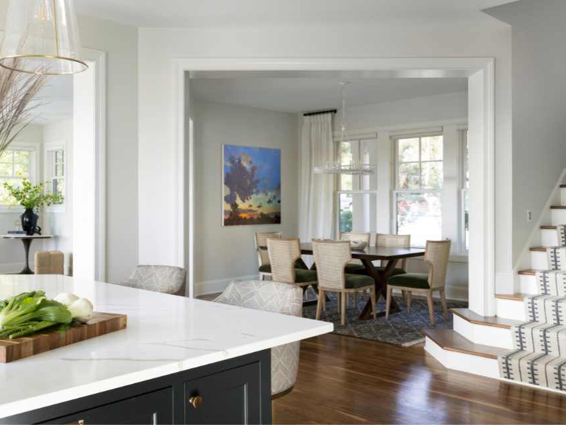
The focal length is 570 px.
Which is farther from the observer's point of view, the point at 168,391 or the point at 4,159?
the point at 4,159

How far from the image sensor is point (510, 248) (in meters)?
4.75

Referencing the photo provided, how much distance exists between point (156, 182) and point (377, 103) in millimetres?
4833

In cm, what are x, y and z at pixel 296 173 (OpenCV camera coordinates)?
(22, -65, 953)

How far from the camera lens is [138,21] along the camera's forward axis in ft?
14.7

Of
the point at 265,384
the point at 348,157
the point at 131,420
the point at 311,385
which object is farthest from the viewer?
the point at 348,157

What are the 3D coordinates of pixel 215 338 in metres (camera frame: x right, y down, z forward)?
(-0.20, 0.37, 1.67)

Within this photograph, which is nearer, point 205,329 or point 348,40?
point 205,329

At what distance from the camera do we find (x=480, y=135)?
478cm

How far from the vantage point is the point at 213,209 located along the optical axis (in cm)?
838

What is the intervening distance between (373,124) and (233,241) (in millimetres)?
2760

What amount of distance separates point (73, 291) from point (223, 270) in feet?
19.5

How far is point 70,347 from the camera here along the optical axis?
61.2 inches

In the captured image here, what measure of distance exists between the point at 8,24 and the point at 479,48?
395 cm

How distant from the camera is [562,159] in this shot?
554 centimetres

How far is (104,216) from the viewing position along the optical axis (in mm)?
4415

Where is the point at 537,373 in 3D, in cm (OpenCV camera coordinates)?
(174, 110, 390)

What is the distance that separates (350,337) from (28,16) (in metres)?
4.39

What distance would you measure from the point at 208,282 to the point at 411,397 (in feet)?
16.1

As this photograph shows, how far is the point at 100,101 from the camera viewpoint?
14.3ft

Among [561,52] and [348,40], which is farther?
[561,52]

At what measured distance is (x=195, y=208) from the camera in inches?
318

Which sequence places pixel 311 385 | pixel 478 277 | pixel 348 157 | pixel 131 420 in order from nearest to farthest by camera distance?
1. pixel 131 420
2. pixel 311 385
3. pixel 478 277
4. pixel 348 157
